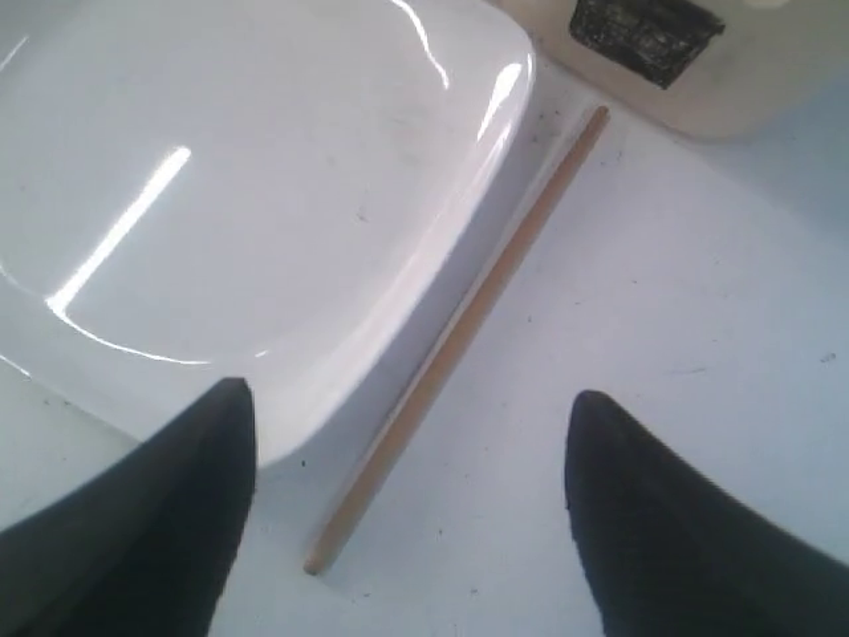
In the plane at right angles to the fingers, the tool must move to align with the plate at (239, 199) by 77 millimetres left and 11 millimetres up.
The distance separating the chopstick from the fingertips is 149 millimetres.
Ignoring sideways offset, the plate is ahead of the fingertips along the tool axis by 180 millimetres.
